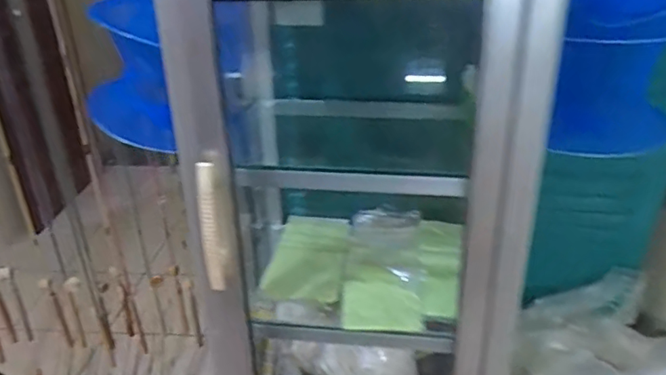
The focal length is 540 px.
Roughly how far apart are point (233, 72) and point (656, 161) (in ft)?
2.146

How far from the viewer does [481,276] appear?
554 millimetres

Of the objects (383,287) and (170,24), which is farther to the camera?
(383,287)

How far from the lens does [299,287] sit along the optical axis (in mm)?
709

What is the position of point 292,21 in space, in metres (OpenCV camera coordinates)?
(-0.054, -0.222, 0.727)

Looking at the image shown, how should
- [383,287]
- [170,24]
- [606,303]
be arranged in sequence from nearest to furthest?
[170,24] → [383,287] → [606,303]

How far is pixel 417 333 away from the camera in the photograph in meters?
0.635

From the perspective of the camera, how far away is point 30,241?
1996mm

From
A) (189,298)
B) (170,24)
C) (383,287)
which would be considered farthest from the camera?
(189,298)

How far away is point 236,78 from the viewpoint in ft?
2.523

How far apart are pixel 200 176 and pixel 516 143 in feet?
0.965

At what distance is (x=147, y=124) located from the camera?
0.890 meters

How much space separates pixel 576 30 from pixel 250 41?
1.272 ft

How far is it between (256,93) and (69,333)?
43.16 inches

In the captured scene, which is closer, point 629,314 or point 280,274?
point 280,274

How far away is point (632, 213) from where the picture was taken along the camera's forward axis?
0.879 meters

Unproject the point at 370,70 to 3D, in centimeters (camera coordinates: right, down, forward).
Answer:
(6.8, -21.2, 97.8)

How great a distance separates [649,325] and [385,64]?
648 millimetres

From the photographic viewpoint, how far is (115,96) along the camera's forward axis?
34.05 inches

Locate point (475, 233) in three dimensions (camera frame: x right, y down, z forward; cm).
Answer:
(14.2, 4.6, 53.2)

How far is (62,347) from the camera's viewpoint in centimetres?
162.1

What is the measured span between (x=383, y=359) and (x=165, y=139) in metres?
0.479

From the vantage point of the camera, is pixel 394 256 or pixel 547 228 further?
pixel 547 228
